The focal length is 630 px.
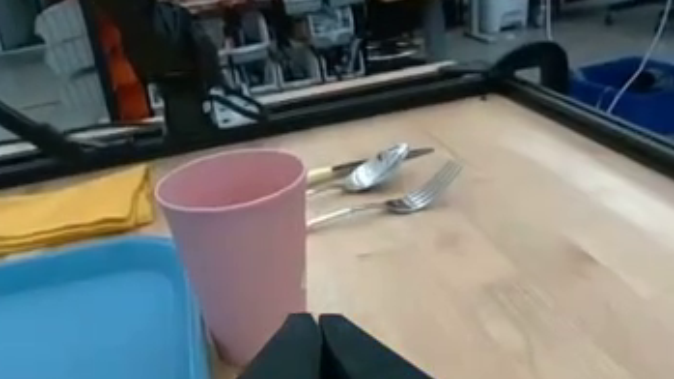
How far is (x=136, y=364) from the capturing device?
0.37 meters

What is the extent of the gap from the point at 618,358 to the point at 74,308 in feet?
1.14

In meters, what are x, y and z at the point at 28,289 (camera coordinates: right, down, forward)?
(-0.242, 0.078, 0.462)

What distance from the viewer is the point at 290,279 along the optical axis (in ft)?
1.11

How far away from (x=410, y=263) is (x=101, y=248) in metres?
0.24

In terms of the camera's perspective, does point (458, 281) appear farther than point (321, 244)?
No

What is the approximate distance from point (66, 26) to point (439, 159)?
216.3 centimetres

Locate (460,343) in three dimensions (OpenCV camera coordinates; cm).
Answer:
(6.8, 8.7, 36.0)

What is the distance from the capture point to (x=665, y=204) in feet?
1.57

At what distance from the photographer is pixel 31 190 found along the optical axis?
26.02 inches

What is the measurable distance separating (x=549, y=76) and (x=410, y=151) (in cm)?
26.3

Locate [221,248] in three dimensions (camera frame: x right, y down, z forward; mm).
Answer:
(-59, 30, 312)

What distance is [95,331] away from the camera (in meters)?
0.40

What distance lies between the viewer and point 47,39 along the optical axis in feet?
7.76

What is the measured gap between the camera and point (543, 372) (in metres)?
0.33

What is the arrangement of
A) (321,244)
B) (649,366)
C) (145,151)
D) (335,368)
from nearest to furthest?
(335,368), (649,366), (321,244), (145,151)

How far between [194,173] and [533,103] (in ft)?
1.51

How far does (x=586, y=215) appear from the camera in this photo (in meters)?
0.48

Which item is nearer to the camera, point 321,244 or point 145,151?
point 321,244

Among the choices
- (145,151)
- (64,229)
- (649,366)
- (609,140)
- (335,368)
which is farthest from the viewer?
(145,151)

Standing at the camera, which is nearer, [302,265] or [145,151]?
[302,265]

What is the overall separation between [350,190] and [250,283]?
9.98 inches

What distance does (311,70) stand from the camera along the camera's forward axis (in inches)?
91.95
